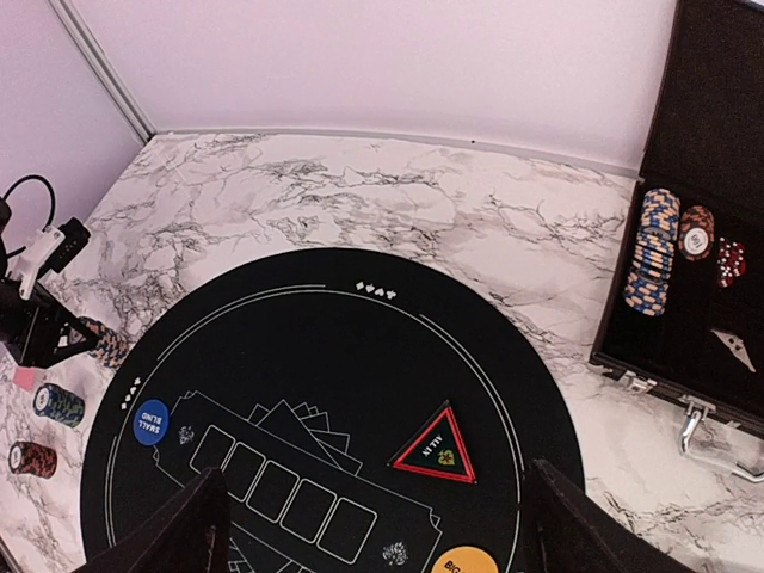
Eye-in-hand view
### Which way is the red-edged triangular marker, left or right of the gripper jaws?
right

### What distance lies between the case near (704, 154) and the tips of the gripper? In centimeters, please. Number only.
40.9

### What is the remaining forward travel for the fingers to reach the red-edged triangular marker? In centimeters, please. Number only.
14.5

